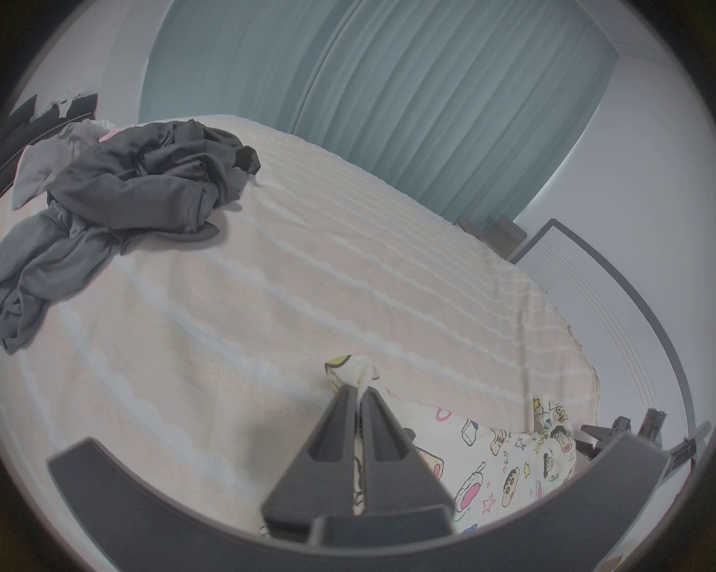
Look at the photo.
Question: depth from camera for the spot at (373, 198)
In cm, please. Return JSON.
Answer: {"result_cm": 59.0}

Question: depth from camera for the spot at (335, 301)
In cm, please. Return JSON.
Answer: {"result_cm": 22.1}

Question: depth from camera for the spot at (481, 371)
In cm, please. Return JSON.
Answer: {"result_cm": 25.5}

Question: depth from camera for the spot at (226, 356)
In cm, please. Return JSON.
Answer: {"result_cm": 12.8}

Question: depth from camera for the spot at (421, 273)
In cm, please. Return JSON.
Answer: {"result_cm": 37.6}

Question: depth from camera for the spot at (407, 155)
In cm, please. Return JSON.
Answer: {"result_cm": 106.4}

Question: Work out how far the spot at (226, 356) is from the spot at (335, 301). In cm, please. Return JSON.
Answer: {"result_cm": 12.7}

